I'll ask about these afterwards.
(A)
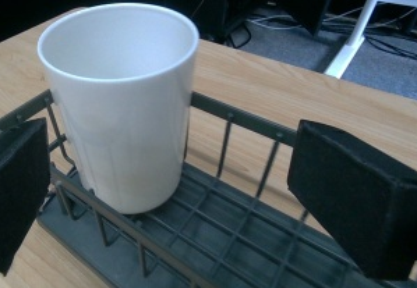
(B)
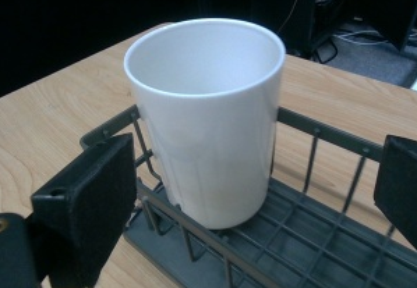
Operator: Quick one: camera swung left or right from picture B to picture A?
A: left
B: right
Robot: B: right
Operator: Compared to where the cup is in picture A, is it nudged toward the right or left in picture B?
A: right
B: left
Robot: A: right
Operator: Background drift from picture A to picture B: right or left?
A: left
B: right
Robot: B: right
